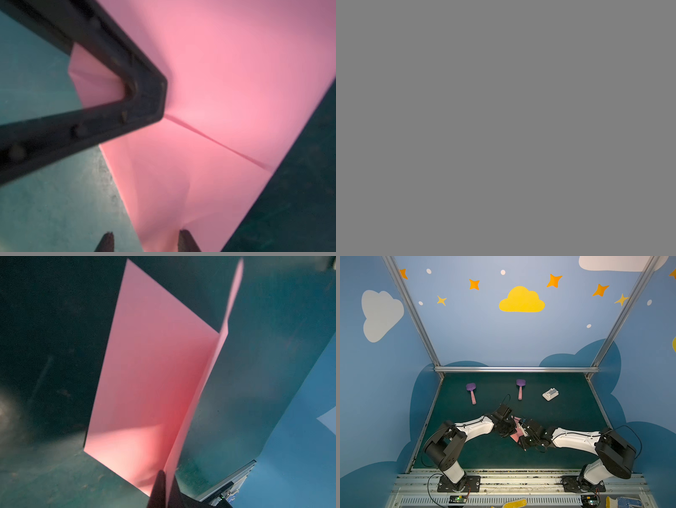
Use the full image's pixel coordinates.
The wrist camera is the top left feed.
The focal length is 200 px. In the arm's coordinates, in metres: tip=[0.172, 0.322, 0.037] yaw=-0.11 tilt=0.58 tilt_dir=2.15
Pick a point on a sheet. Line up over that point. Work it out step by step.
Sheet: at (237, 61)
Spot straight below the gripper: (155, 219)
Offset right in the picture ≈ 0.043 m
Offset up in the picture ≈ 0.079 m
Picture right, in the arm's axes = (cos(yaw), sin(yaw)) = (cos(-0.11), sin(-0.11)) = (0.994, -0.110)
Picture up, in the arm's axes = (-sin(yaw), cos(yaw)) = (0.110, 0.994)
Move = offset right × picture right + offset up × picture up = 0.043 × (0.994, -0.110) + 0.079 × (0.110, 0.994) = (0.051, 0.074) m
Target = tip + move = (0.172, 0.322) + (0.051, 0.074) = (0.223, 0.396) m
Length of the move = √(0.051² + 0.074²) = 0.090 m
Lined up before the move (within 0.02 m)? 0.090 ≥ 0.02, so no
